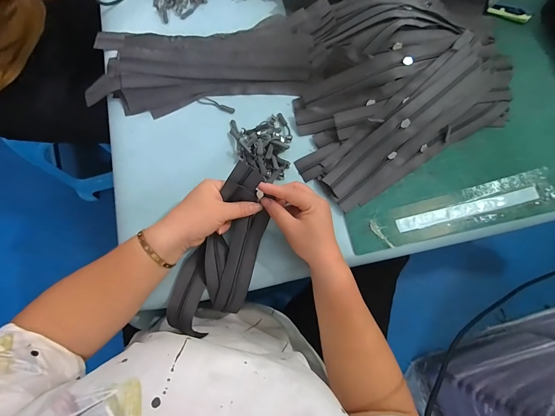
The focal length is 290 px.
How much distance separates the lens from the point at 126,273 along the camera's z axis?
0.34 meters

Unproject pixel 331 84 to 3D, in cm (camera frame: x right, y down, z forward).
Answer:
(8.4, -19.0, 44.5)

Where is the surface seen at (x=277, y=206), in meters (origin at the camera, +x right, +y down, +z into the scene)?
(0.000, -0.002, 0.373)

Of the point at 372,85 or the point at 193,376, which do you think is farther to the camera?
the point at 372,85

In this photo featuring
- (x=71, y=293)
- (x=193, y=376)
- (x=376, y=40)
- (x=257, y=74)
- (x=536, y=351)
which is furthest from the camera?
(x=536, y=351)

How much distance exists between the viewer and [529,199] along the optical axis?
42.0 cm

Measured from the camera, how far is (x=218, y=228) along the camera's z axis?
0.37m

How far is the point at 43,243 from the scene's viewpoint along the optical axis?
1.45 meters

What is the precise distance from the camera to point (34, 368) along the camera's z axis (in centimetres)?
27.1

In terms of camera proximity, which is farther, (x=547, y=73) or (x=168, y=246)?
(x=547, y=73)

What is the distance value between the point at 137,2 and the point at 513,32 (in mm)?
666

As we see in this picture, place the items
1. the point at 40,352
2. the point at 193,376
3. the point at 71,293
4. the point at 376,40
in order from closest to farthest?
1. the point at 193,376
2. the point at 40,352
3. the point at 71,293
4. the point at 376,40

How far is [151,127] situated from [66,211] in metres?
1.38

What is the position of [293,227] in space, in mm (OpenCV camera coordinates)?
(20, 24, 358)

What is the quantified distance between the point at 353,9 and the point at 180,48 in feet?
0.91

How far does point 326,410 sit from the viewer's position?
0.25 m

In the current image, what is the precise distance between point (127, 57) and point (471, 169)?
0.56 meters

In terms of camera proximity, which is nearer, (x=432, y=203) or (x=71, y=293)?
(x=71, y=293)

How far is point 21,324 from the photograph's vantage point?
318 mm

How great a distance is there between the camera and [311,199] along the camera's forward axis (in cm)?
36.3

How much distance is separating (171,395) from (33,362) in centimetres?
15.7

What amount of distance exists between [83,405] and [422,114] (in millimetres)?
483

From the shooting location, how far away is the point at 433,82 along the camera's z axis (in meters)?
0.41
